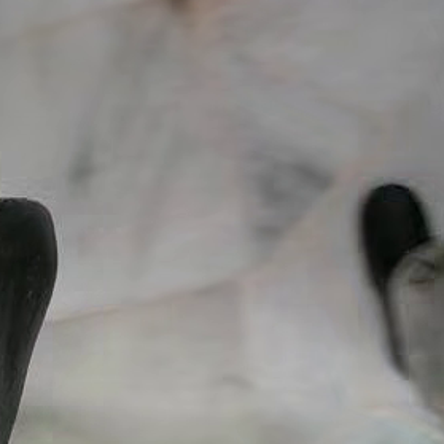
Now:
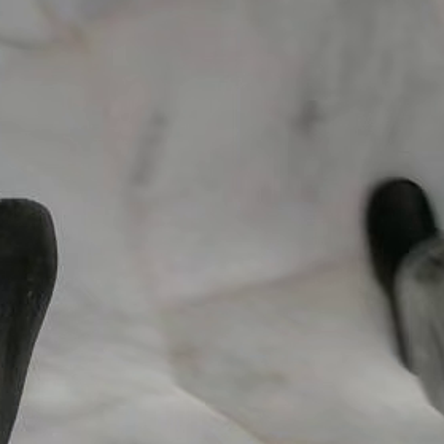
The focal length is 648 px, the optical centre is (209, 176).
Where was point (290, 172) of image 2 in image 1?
[66, 223]
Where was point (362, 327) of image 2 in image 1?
[128, 370]
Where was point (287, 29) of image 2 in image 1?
[65, 87]
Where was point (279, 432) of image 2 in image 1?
out of view
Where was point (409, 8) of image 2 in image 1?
[176, 70]
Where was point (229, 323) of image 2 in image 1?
hidden
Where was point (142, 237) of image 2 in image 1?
out of view
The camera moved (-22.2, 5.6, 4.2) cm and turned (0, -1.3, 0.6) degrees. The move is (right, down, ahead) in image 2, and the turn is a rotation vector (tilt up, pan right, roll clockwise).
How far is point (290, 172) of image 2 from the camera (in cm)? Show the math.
Match in image 1: (66, 223)
Lens distortion: small
Corrected for the turn = (66, 223) rotated by (0, 1.3, -0.6) degrees = (82, 224)
Disparity in x = 82 - 290 = -208 px
Pixels from centre = 82 - 209 = -127 px
Depth = (focal length × move right - pixels from centre × move ahead) / disparity = (648 × (-22.2) - (-127) × 4.2) / (-208) = (-14385.6 - (-533.4)) / (-208) = -13852.2 / (-208) = 66.6 cm
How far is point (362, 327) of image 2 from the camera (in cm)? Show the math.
Match in image 1: (128, 370)
Lens distortion: small
Corrected for the turn = (128, 370) rotated by (0, 1.3, -0.6) degrees = (145, 370)
Disparity in x = 145 - 362 = -217 px
Pixels from centre = 145 - 209 = -64 px
Depth = (focal length × move right - pixels from centre × move ahead) / disparity = (648 × (-22.2) - (-64) × 4.2) / (-217) = (-14385.6 - (-268.8)) / (-217) = -14116.8 / (-217) = 65.1 cm
